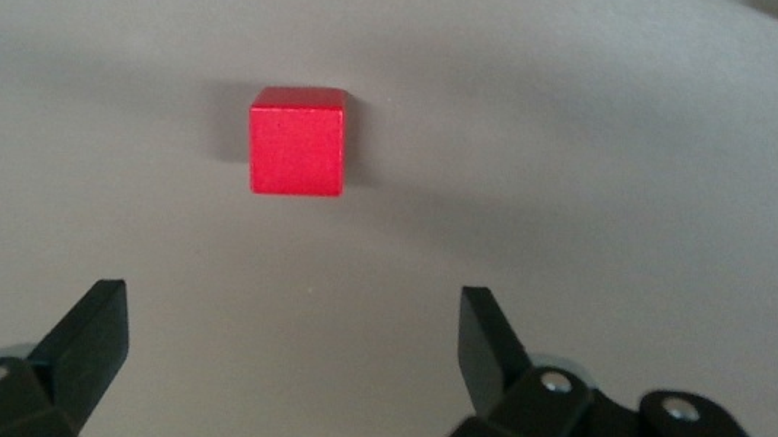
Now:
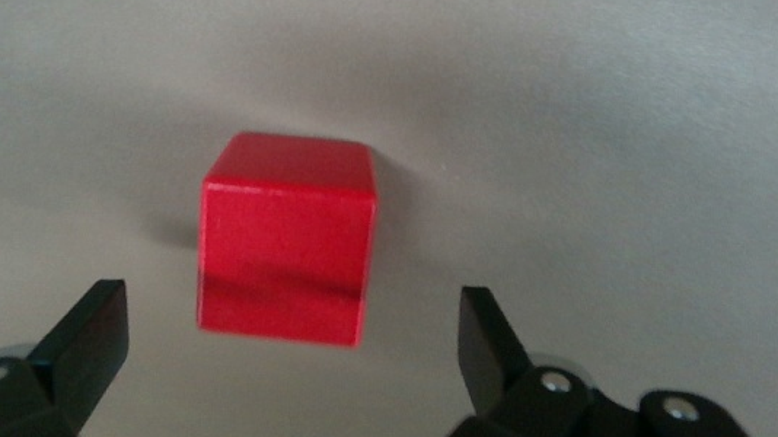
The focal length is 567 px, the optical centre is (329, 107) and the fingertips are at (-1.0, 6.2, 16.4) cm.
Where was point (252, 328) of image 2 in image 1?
[281, 188]
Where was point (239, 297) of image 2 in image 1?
[273, 169]
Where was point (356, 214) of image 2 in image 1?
[333, 119]
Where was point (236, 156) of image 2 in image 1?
[265, 96]
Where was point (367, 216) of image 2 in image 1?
[339, 119]
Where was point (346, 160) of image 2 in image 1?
[329, 97]
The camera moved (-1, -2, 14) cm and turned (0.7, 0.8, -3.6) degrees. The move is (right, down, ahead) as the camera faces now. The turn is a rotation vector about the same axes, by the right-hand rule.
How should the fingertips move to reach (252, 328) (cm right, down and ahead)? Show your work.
Match in image 1: (281, 188)
Lens distortion: small
With the camera's turn undone = (281, 188) rotated by (-0.7, -0.8, 3.6) degrees = (268, 192)
Shift in y = 192 - 328 = -136 px
Pixels from centre = 192 - 107 = 85 px
Depth = (focal length * move down - pixels from centre * move ahead) / shift = (567 * (-2) - 85 * 14) / (-136) = (-1134 - 1190) / (-136) = -2324 / (-136) = 17.1 cm
Right of the camera = (x - centre x) * depth / focal length = (252 - 329) * 17.1 / 567 = -2.3 cm
Down from the camera = (y - centre y) * depth / focal length = (328 - 107) * 17.1 / 567 = 6.7 cm
Offset = (right, down, depth) - fingertips = (-2.3, 6.7, 17.1) - (-1.0, 6.2, 16.4) = (-1.3, 0.5, 0.7) cm
If I closed now, would that point be between the fingertips? maybe
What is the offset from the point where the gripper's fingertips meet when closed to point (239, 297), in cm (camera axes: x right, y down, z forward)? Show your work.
Match in image 1: (273, 169)
Lens distortion: small
With the camera's turn undone = (273, 169) rotated by (-0.7, -0.8, 3.6) degrees = (261, 172)
Shift in y = 172 - 297 = -125 px
Pixels from centre = 172 - 107 = 65 px
Depth = (focal length * move down - pixels from centre * move ahead) / shift = (567 * (-2) - 65 * 14) / (-125) = (-1134 - 910) / (-125) = -2044 / (-125) = 16.4 cm
Right of the camera = (x - centre x) * depth / focal length = (239 - 329) * 16.4 / 567 = -2.6 cm
Down from the camera = (y - centre y) * depth / focal length = (297 - 107) * 16.4 / 567 = 5.5 cm
Offset = (right, down, depth) - fingertips = (-2.6, 5.5, 16.4) - (-1.0, 6.2, 16.4) = (-1.6, -0.7, 0.0) cm
If I closed now, would that point be between the fingertips? yes
